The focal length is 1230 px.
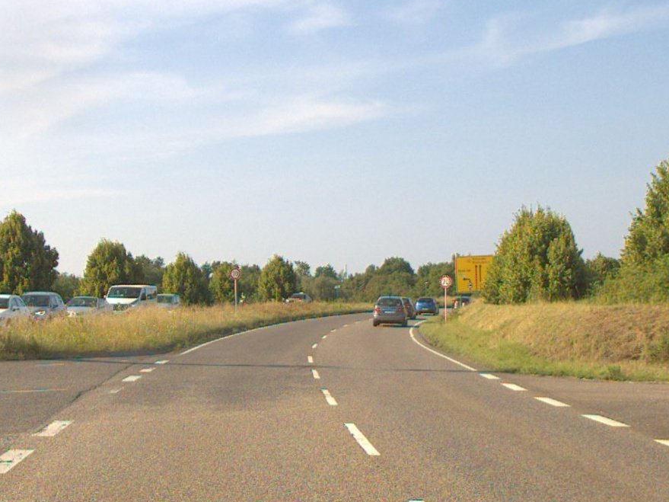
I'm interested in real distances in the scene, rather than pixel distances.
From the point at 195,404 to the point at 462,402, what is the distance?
4.16 m

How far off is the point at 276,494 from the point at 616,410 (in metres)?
9.99

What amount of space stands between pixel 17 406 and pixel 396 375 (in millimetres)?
10391

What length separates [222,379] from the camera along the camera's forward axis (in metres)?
23.0

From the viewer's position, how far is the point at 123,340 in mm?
32137

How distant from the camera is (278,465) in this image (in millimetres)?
11149

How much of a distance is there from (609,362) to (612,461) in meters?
18.3

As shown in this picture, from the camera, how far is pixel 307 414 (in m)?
16.3

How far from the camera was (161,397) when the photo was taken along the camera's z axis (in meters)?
18.7

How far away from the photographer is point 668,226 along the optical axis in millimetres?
45879

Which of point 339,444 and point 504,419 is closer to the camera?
point 339,444

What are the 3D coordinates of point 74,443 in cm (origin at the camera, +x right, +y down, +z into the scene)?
(-268, 190, 1251)

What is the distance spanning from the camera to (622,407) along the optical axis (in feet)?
62.1

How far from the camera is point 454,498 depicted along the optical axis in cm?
968

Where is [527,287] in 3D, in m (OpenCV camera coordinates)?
(9.52, 1.76, 61.94)

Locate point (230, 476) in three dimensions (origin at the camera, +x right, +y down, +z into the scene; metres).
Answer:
(-0.90, 1.85, 10.53)

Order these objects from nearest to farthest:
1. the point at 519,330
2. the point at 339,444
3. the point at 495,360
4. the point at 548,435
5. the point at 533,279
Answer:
1. the point at 339,444
2. the point at 548,435
3. the point at 495,360
4. the point at 519,330
5. the point at 533,279

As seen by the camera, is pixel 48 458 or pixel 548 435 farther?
pixel 548 435

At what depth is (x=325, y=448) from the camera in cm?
1274

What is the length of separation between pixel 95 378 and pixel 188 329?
1947cm

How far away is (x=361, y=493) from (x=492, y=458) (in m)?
2.91

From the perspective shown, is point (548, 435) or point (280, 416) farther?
point (280, 416)

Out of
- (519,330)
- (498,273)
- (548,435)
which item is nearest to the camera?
(548,435)
